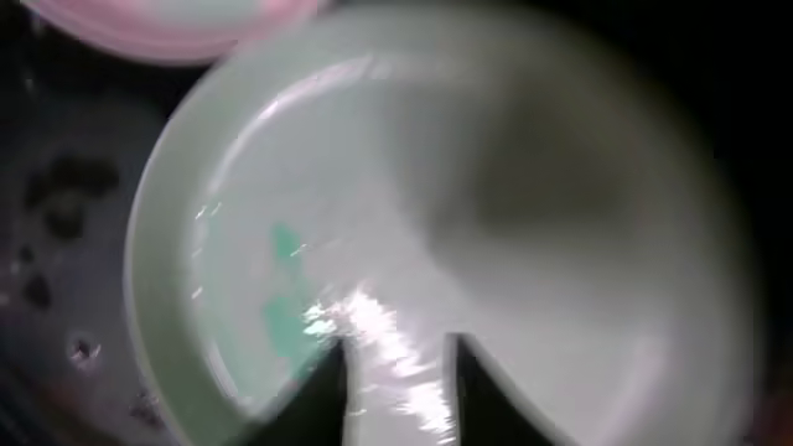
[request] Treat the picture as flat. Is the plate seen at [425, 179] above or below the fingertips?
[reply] above
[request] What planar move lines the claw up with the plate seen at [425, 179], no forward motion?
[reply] 1.0cm to the right, 3.0cm up
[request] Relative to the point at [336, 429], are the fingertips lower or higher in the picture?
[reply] higher
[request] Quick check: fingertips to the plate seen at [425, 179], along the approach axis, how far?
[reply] roughly 4.9cm
